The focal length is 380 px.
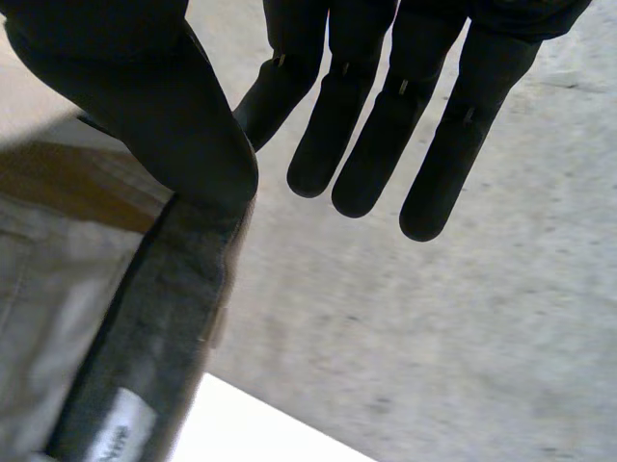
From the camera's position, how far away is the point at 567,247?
472 millimetres

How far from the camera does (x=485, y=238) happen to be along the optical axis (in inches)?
19.75

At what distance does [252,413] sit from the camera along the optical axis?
1.790ft

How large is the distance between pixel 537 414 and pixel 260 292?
0.40 meters

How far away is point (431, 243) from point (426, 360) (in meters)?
0.16

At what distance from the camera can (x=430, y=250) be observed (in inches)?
20.52

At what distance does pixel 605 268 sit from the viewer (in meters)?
0.46

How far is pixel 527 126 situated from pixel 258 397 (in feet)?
1.77

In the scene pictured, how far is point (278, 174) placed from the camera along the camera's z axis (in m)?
0.61

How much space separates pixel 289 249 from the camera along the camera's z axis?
0.58 m

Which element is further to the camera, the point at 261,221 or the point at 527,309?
the point at 261,221

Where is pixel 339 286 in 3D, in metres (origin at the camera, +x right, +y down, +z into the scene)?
(0.050, 0.085, 0.553)

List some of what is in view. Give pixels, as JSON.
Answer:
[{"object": "grey waistband", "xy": [154, 327]}]

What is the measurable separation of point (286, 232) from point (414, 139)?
0.23m

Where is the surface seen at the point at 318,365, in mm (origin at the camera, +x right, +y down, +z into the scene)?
(20, 198, 546)

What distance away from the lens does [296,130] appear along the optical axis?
24.05 inches
